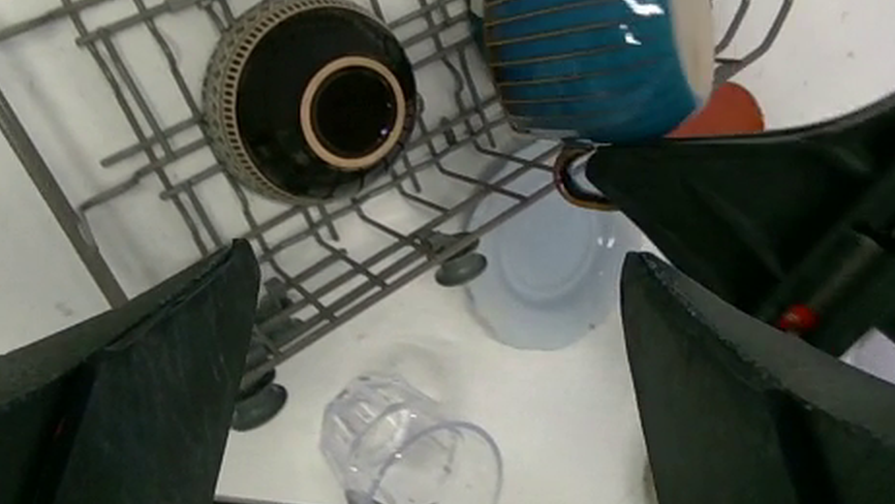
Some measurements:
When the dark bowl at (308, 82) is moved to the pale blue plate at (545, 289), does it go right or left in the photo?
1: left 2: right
2
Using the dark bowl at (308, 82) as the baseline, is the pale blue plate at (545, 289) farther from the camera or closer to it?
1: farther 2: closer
1
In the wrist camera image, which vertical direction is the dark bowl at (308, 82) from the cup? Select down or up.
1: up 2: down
1
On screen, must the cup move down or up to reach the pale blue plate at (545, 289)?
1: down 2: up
2
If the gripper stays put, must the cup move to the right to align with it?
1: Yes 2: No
1
